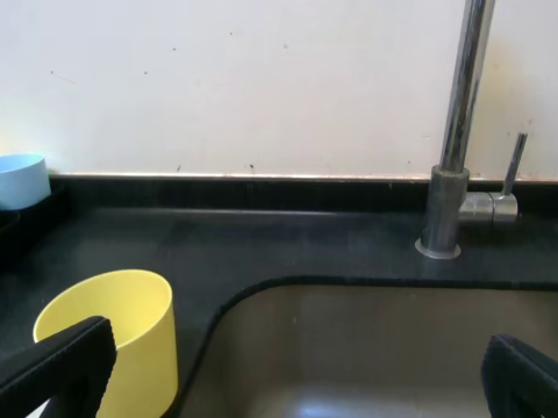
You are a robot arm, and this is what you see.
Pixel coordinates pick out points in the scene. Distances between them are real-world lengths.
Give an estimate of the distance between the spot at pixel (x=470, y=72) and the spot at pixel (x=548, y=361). 32.4 centimetres.
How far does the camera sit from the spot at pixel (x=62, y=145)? 53.0 centimetres.
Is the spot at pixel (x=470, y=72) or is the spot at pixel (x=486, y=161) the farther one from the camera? The spot at pixel (x=486, y=161).
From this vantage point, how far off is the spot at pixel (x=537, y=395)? 7.3 centimetres.
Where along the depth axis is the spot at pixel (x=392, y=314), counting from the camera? 33.5 centimetres.
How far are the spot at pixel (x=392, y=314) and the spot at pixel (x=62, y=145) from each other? 47.6 centimetres.
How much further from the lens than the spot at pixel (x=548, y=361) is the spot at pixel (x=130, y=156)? 45.0 centimetres.
